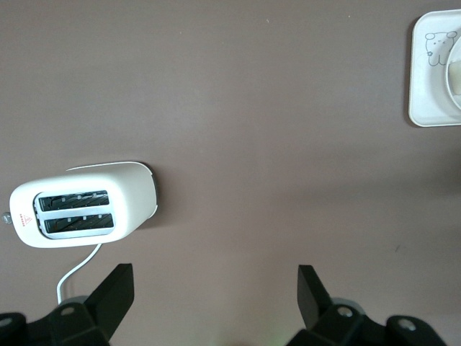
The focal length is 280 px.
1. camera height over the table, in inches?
~24.3 inches
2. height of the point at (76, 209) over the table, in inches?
~5.9 inches
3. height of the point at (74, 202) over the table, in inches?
~4.8 inches
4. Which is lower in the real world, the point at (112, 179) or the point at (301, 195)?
The point at (301, 195)
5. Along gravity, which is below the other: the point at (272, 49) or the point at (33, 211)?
The point at (272, 49)
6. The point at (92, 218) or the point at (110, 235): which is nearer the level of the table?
The point at (92, 218)
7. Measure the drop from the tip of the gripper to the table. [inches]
~18.3 inches
